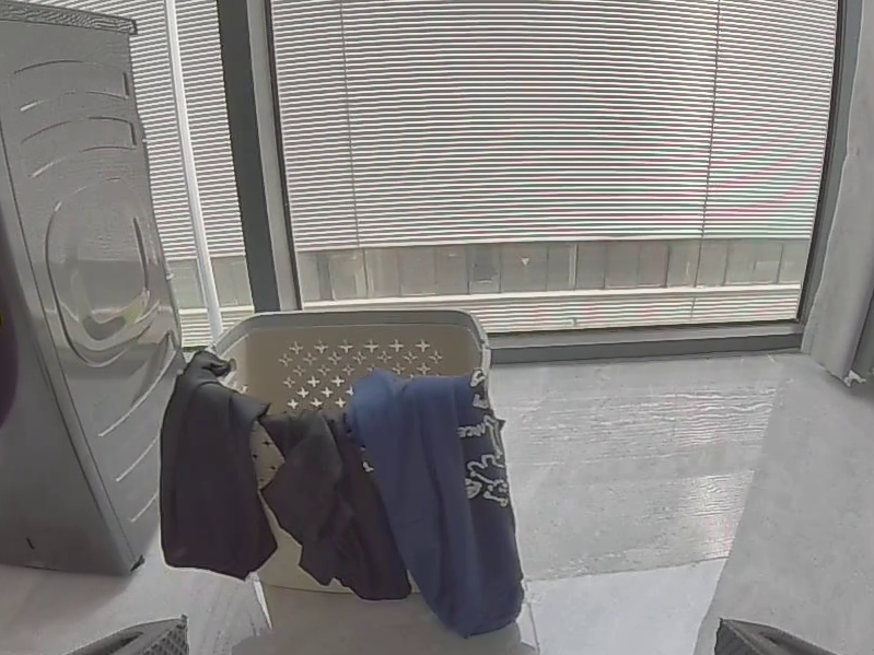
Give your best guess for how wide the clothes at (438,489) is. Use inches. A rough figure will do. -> 6 in
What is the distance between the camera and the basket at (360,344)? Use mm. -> 883 mm
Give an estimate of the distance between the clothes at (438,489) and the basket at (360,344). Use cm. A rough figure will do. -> 32 cm
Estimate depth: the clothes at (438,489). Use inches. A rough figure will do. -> 25 in
